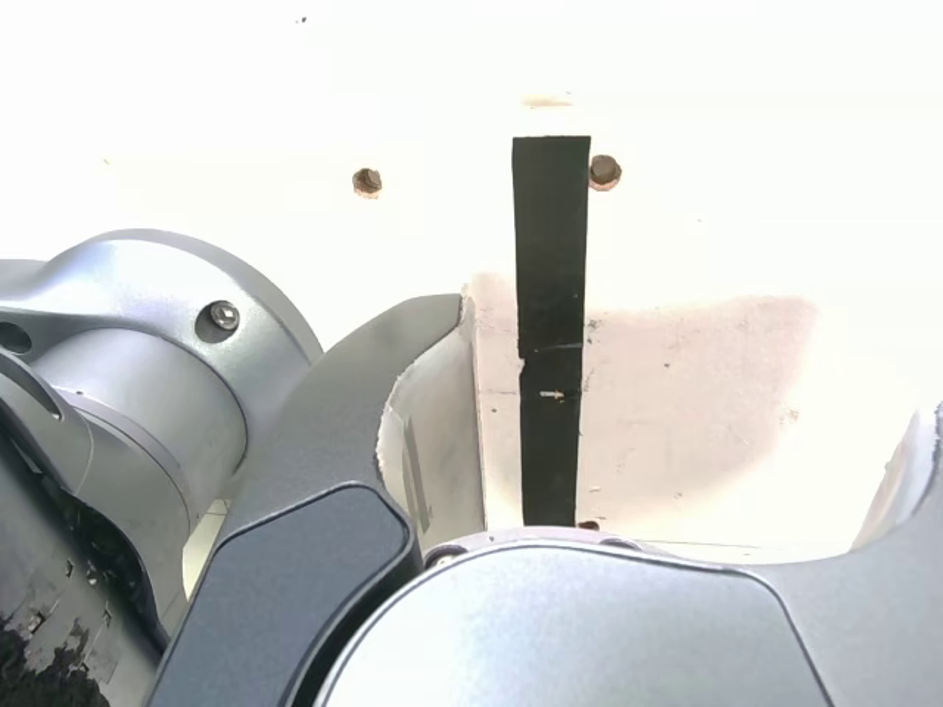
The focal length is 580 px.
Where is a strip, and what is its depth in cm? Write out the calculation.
Position in the image: (551, 330)
Edge pixels: (517, 330), (582, 330)
Apparent span = 582 - 517 = 65 px
Physical span ≈ 2.0 cm
Distance = focal length * physical span / apparent span = 580 * 2.0 / 65 = 17.8 cm
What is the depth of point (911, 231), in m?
0.15
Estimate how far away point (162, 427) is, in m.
0.15
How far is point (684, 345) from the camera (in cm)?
17.4
